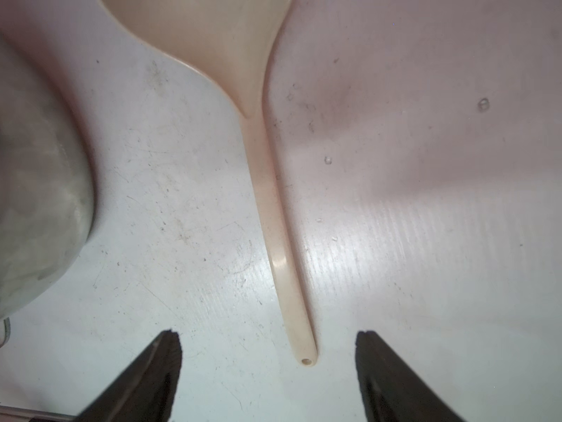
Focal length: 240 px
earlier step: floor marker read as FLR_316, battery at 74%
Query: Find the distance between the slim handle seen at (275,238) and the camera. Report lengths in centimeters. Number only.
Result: 17.0
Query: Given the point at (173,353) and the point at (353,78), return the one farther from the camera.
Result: point at (353,78)
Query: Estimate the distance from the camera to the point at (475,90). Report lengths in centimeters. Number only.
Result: 12.4
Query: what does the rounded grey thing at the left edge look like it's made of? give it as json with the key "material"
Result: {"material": "metal"}
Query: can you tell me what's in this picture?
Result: a pale plastic ladle or spoon lies on a scuffed whitish surface next to a rounded grey metal object, with two dark gripper tips at the bottom.
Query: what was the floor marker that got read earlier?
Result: the floor marker was FLR_316.
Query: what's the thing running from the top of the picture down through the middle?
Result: a cream-coloured ladle or spoon
